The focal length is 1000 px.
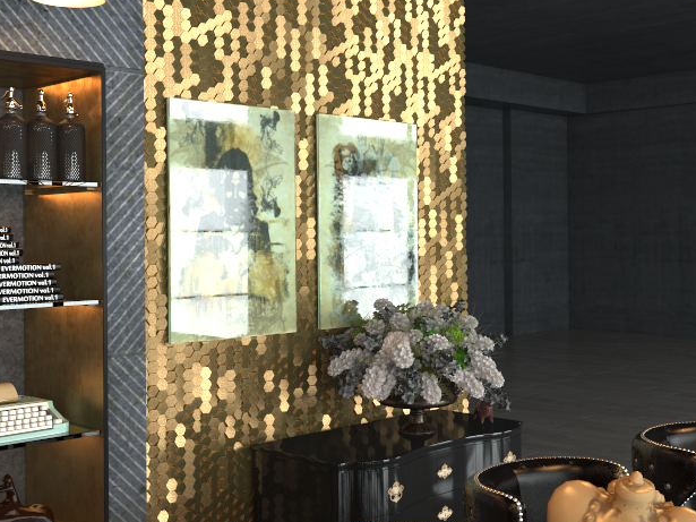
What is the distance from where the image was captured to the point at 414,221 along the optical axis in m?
5.46

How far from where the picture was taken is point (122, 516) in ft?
13.2

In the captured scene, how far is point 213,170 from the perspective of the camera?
15.0 ft

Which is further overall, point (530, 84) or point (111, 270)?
point (530, 84)

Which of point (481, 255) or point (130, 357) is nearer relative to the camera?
point (130, 357)

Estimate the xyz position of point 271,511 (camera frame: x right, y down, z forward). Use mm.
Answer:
(-346, 1134, 4627)

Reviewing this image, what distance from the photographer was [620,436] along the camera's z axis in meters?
8.32

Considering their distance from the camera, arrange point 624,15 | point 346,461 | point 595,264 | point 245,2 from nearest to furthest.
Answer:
1. point 346,461
2. point 245,2
3. point 624,15
4. point 595,264

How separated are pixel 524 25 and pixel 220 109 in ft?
28.4

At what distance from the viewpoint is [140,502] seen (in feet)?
13.3

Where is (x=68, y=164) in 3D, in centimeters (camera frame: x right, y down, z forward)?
(-105, -36, 384)

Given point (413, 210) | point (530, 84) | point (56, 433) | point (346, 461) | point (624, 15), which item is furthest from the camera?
point (530, 84)

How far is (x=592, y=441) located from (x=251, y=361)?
4.32 m

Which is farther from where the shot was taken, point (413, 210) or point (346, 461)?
point (413, 210)

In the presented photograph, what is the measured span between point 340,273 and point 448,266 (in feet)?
2.85

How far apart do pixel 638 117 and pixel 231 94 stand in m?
13.4

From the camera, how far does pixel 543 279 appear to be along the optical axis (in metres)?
17.4

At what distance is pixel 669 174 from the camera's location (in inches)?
645

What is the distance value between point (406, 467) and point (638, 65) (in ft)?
40.5

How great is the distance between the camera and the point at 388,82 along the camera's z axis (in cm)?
536

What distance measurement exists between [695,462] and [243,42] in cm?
292

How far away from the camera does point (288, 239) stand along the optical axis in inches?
191

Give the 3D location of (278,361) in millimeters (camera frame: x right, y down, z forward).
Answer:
(-329, 483, 4875)
